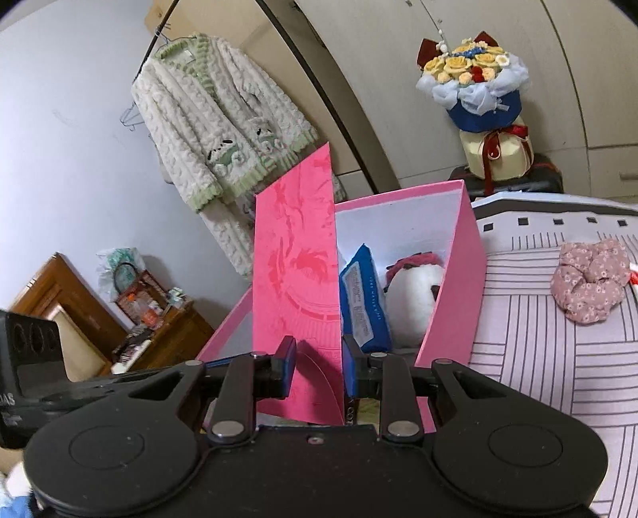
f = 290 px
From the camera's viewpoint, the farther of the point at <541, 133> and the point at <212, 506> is the point at <541, 133>.
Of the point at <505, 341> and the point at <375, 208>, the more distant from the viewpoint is the point at <375, 208>.
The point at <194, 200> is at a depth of 881 mm.
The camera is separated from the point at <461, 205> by 229 mm.
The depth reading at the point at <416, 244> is 338 mm.
